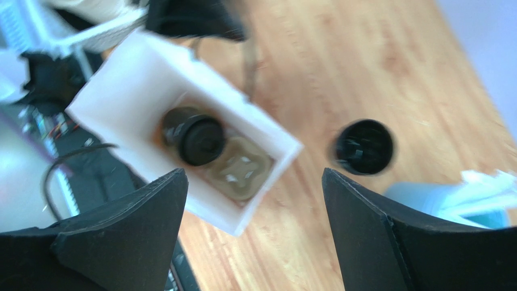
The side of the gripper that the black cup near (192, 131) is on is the left.
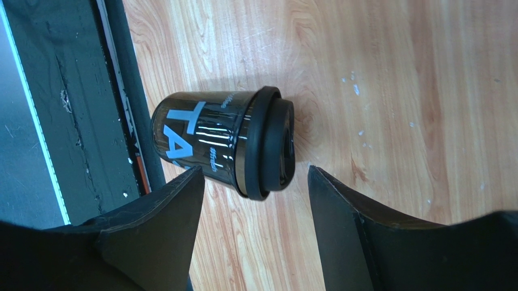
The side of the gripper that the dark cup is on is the left.
